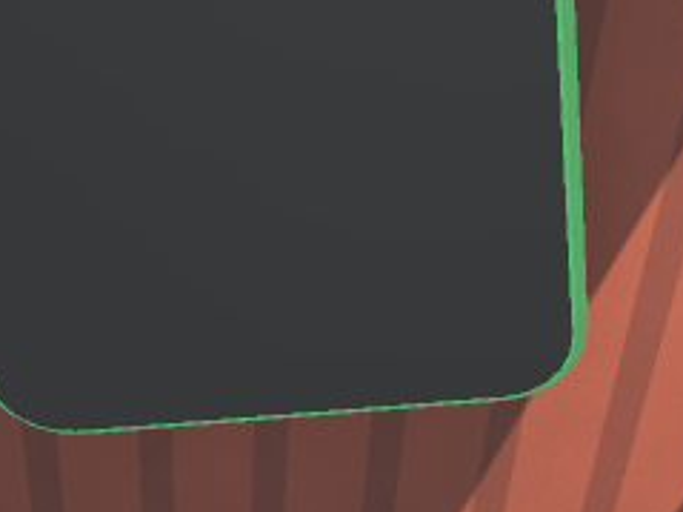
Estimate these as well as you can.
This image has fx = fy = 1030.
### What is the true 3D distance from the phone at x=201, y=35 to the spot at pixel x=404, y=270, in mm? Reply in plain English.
34 mm or so.

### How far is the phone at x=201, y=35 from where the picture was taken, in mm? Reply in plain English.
I'd say 104 mm.

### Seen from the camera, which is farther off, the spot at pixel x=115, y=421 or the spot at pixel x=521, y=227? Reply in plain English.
The spot at pixel x=115, y=421 is the farther one.

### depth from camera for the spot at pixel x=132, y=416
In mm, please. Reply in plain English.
It's about 132 mm away.

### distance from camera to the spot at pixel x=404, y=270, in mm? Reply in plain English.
Somewhere near 117 mm.

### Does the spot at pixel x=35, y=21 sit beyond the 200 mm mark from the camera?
No

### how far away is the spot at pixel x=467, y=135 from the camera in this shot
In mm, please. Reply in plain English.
108 mm or so.

